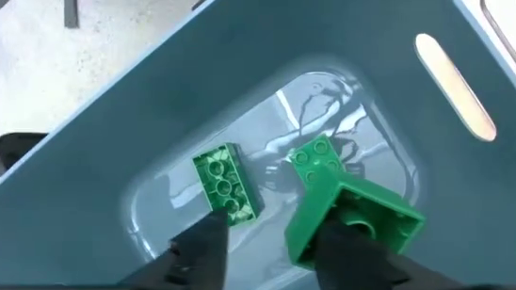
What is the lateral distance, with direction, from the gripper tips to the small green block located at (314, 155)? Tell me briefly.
From here, 41 mm to the right.
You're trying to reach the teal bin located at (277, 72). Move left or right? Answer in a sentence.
For the teal bin, it's right.
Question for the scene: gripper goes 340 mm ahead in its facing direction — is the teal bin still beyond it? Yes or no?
no
